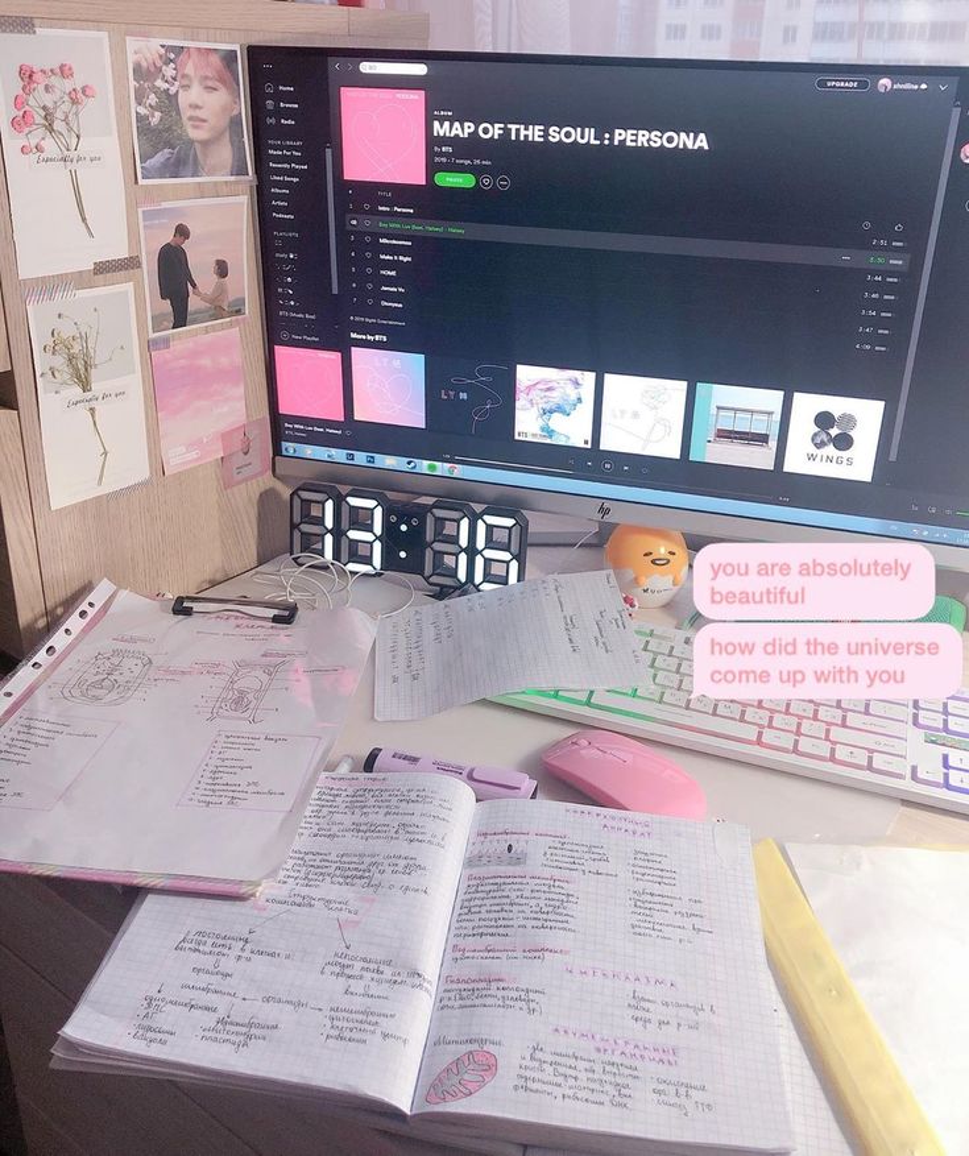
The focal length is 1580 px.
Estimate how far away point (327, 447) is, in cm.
118.8
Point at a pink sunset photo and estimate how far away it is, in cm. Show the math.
Location: (198, 396)
Endpoints: (182, 468), (211, 334)
Apparent size = √((211 − 182)² + (468 − 334)²) = 137 px
Real size ≈ 9.8 cm
Depth = focal length × real size / apparent size = 1580 × 9.8 / 137 = 113.0 cm
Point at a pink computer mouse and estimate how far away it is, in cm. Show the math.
Location: (625, 774)
Endpoints: (549, 748), (705, 803)
Apparent size = √((705 − 549)² + (803 − 748)²) = 165 px
Real size ≈ 9.8 cm
Depth = focal length × real size / apparent size = 1580 × 9.8 / 165 = 93.8 cm
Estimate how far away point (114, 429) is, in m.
1.072
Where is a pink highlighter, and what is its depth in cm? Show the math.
Location: (456, 771)
Endpoints: (367, 755), (537, 790)
Apparent size = √((537 − 367)² + (790 − 755)²) = 174 px
Real size ≈ 10.2 cm
Depth = focal length × real size / apparent size = 1580 × 10.2 / 174 = 92.6 cm
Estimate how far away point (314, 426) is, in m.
1.185
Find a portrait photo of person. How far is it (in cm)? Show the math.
Location: (187, 111)
Endpoints: (168, 42), (208, 179)
Apparent size = √((208 − 168)² + (179 − 42)²) = 143 px
Real size ≈ 9.7 cm
Depth = focal length × real size / apparent size = 1580 × 9.7 / 143 = 107.2 cm
